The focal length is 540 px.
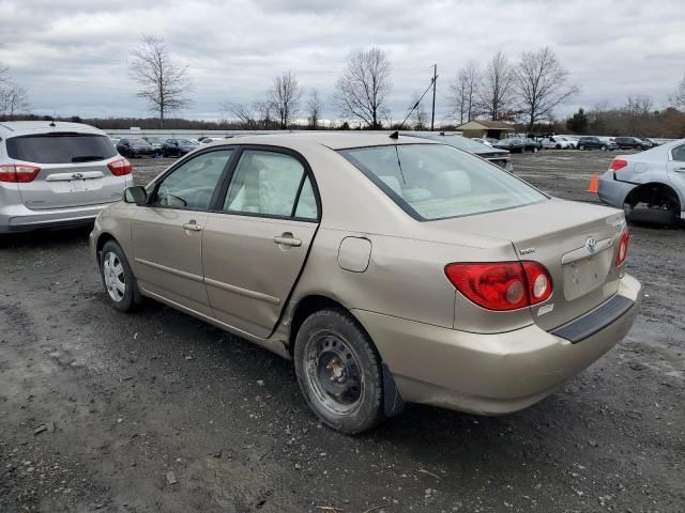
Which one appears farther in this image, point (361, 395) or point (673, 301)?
point (673, 301)

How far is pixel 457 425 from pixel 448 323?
101 centimetres

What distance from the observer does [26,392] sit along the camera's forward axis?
138 inches

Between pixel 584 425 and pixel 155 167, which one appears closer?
pixel 584 425

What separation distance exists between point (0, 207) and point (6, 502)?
5.60 metres

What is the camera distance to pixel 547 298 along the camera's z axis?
2445 mm

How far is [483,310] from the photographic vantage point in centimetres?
230

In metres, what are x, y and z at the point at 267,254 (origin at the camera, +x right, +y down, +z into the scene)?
(-0.44, -0.01, 3.14)

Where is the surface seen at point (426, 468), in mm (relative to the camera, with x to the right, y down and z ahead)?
(417, 1056, 2697)

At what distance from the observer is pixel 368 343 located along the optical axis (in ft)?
8.89

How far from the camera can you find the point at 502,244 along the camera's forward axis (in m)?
2.35

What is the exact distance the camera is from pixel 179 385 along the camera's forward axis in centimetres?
362

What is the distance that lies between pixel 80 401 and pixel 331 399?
162 cm

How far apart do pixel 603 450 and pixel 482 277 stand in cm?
131

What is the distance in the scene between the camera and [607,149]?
2261 inches

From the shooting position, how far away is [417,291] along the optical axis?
243cm

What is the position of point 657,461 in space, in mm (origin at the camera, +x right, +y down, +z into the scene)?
(1580, 1027, 2721)

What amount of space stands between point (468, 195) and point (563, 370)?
1.15 meters

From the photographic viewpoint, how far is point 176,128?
220 ft

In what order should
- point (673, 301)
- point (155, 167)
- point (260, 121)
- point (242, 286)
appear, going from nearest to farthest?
point (242, 286)
point (673, 301)
point (155, 167)
point (260, 121)

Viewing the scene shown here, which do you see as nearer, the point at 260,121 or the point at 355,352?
the point at 355,352

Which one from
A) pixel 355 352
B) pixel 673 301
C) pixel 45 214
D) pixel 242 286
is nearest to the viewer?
pixel 355 352

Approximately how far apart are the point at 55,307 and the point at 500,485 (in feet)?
14.5
